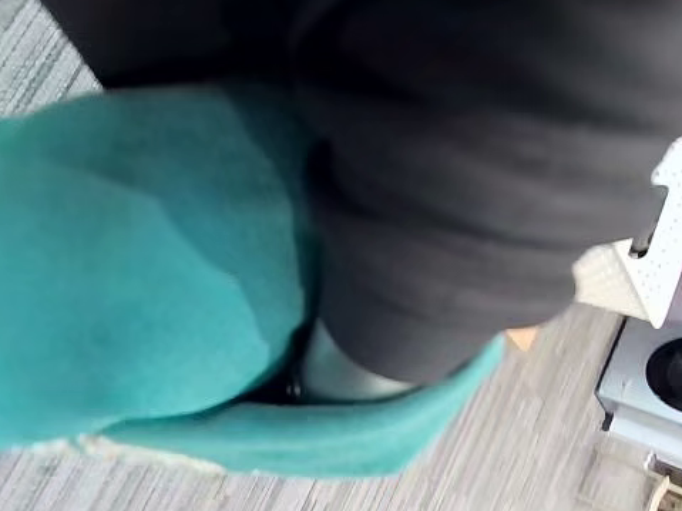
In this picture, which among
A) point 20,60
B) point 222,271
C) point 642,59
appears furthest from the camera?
point 20,60

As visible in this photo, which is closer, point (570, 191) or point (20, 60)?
point (570, 191)

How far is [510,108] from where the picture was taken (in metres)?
0.049

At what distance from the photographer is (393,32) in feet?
0.170

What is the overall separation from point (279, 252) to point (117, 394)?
0.037 meters

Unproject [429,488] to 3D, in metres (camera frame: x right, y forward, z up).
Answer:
(0.299, 1.430, -0.800)

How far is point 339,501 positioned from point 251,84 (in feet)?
4.008

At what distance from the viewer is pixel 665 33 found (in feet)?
0.154

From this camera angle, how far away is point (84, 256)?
0.208ft

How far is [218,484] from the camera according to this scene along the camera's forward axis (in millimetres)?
787

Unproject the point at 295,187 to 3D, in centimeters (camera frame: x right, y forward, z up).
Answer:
(-0.7, 6.6, 1.0)

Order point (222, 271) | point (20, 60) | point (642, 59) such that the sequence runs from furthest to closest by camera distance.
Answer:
point (20, 60) > point (222, 271) > point (642, 59)

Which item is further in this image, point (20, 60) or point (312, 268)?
point (20, 60)

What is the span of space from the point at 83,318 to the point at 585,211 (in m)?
0.074

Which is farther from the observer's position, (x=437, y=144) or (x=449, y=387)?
(x=449, y=387)

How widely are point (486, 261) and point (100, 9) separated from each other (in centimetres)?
6.6

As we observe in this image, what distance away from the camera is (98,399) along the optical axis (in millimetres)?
70

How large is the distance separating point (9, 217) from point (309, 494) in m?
1.094

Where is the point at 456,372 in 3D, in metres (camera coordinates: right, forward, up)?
(0.021, 0.079, -0.022)

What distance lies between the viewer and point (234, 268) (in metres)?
0.069

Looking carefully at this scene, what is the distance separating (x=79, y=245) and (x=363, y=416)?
0.183ft

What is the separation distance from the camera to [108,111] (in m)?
0.062

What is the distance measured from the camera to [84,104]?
63 millimetres
